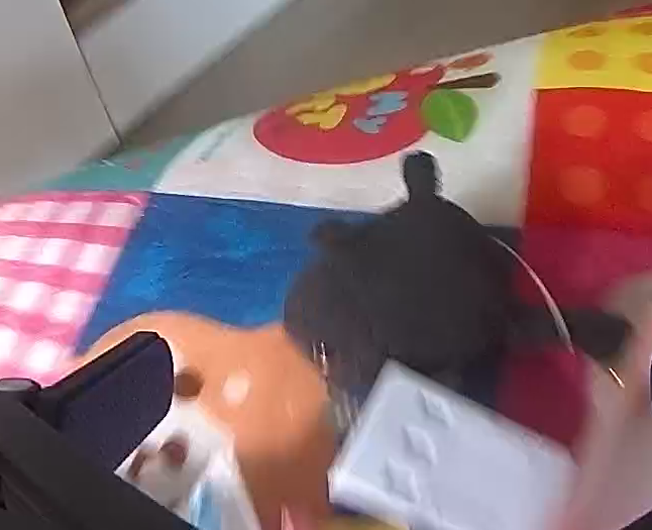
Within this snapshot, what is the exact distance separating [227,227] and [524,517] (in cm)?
20.9

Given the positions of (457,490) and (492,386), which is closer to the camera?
(457,490)

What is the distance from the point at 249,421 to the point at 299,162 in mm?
149

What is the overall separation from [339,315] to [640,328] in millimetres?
130

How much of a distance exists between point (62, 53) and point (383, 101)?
874 millimetres

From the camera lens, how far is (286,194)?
0.386 metres

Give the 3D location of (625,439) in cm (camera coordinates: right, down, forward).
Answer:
(11.1, 6.9, 26.5)

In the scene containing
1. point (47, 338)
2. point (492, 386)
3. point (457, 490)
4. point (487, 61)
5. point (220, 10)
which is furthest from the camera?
point (220, 10)

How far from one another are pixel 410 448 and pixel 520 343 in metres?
0.085

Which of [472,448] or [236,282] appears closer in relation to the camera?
[472,448]

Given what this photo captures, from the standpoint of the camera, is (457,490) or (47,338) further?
(47,338)

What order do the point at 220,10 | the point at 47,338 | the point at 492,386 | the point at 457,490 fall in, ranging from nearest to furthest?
the point at 457,490, the point at 492,386, the point at 47,338, the point at 220,10

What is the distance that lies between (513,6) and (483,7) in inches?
2.27

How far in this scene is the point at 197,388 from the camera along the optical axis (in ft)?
1.073

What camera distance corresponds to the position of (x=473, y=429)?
0.255 meters

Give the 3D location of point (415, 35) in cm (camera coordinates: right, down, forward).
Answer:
(16.3, -42.4, 134.6)

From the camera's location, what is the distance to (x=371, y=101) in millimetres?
422

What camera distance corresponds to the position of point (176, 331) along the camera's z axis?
34.8 centimetres

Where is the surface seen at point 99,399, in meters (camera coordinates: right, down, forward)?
(-0.033, 0.020, 0.106)

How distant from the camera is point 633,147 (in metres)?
0.358

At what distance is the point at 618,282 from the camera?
317mm

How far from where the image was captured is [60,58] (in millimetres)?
1123

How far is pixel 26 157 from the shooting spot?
3.806 feet
